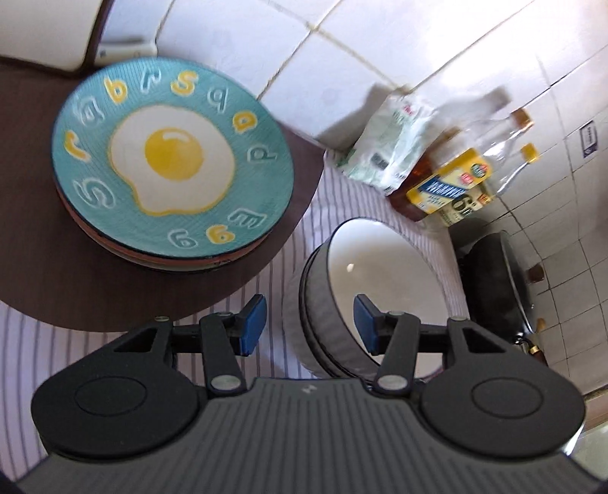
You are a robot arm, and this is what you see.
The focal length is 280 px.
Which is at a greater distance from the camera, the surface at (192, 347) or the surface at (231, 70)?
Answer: surface at (231, 70)
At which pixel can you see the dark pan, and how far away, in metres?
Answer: (501, 281), 0.438 meters
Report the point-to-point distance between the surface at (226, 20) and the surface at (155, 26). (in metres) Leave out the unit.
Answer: 0.081
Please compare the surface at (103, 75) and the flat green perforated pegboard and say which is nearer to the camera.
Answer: Can't see any flat green perforated pegboard.
